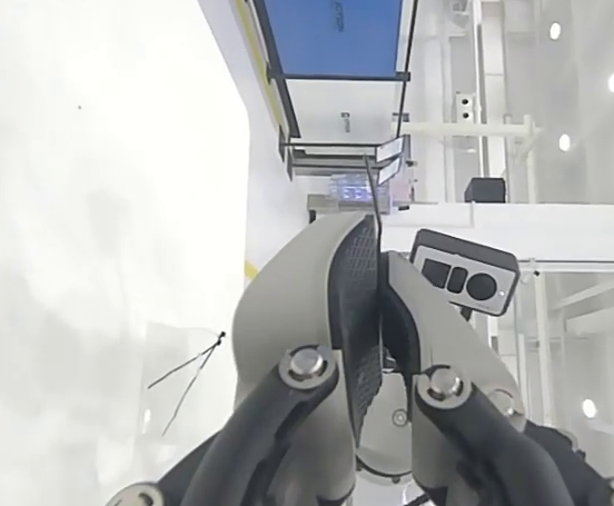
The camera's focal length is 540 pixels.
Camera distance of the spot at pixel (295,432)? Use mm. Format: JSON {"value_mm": 85}
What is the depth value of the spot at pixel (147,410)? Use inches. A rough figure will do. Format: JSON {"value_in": 17}
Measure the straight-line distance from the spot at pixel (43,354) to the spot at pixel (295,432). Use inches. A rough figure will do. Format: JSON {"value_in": 10}
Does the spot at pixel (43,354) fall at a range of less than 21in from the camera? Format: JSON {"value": true}
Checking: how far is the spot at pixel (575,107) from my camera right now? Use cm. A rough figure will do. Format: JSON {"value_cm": 429}
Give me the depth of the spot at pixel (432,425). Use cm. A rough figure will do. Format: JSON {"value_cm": 9}
